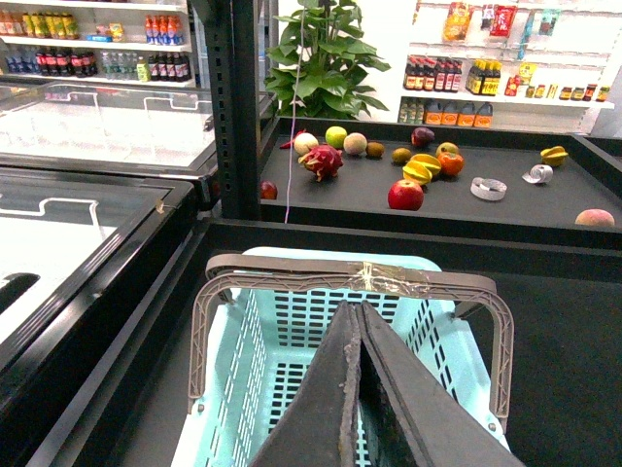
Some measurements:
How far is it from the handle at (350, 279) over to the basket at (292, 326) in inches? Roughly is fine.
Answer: 13 in.
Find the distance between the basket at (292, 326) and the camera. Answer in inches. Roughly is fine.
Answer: 26 in.
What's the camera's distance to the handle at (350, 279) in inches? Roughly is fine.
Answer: 14 in.
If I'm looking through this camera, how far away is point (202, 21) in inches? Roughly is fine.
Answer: 27 in.
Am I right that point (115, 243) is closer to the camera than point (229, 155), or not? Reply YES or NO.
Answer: YES.
